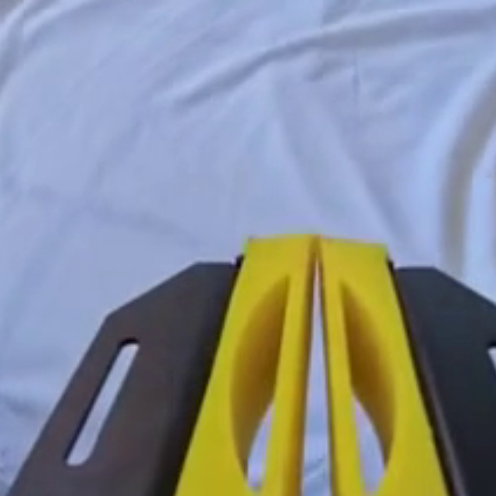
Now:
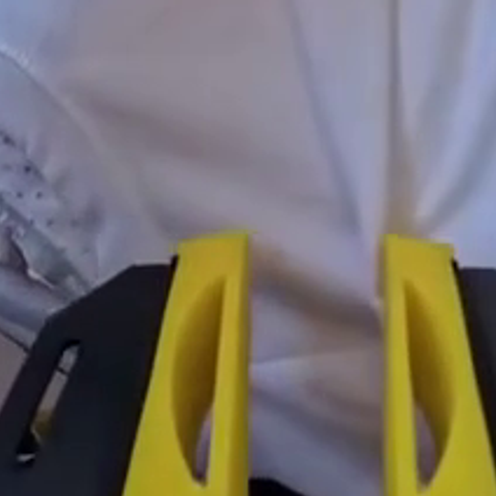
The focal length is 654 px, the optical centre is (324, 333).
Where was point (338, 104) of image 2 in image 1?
hidden
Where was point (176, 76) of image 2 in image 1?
[57, 391]
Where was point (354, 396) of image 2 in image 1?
out of view
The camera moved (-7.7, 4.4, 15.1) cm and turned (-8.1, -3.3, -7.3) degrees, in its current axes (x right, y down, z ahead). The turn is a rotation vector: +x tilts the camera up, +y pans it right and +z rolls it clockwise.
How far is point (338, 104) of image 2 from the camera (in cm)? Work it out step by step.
Match in image 1: hidden, so can't triangulate
Depth by eye ≈ 18.1 cm
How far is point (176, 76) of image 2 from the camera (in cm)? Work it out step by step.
Match in image 1: (57, 391)
Lens distortion: too large to triangulate
Depth by eye ≈ 18.4 cm
